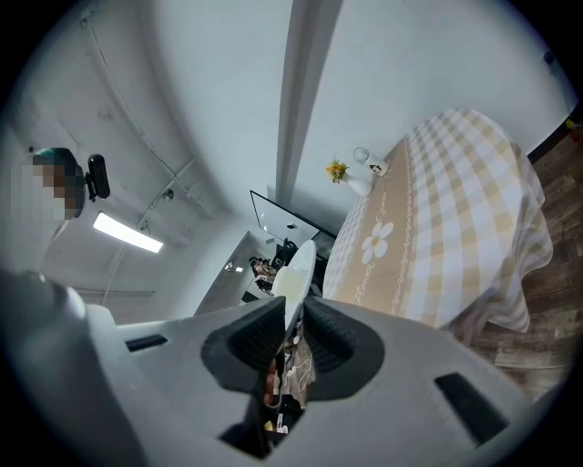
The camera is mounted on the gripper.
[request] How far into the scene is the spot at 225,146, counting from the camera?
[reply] About 3.9 feet
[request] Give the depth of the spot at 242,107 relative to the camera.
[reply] About 2.4 feet
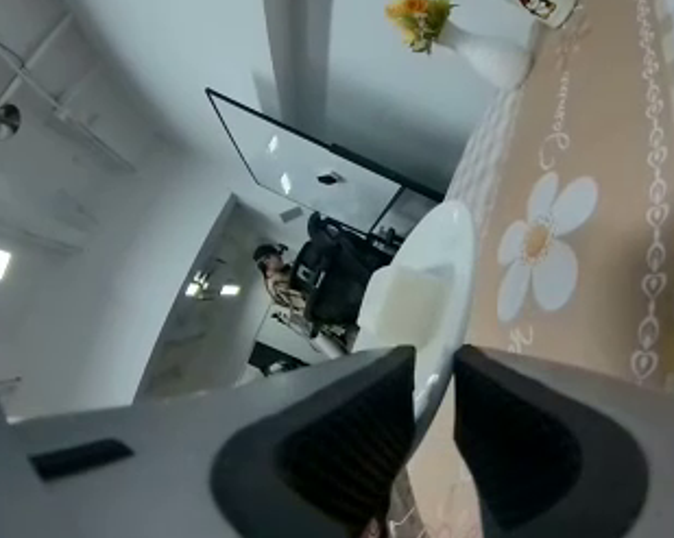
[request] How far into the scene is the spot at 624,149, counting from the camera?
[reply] About 0.6 feet
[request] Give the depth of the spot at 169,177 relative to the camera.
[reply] About 10.6 feet
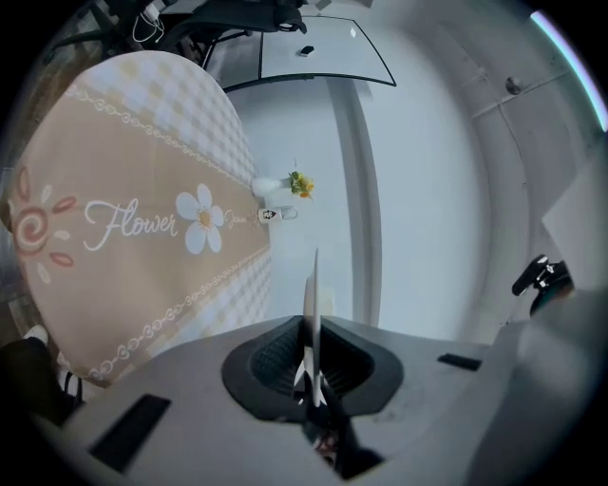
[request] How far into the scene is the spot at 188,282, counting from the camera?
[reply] About 0.7 feet
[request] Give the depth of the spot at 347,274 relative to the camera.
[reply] About 3.1 feet
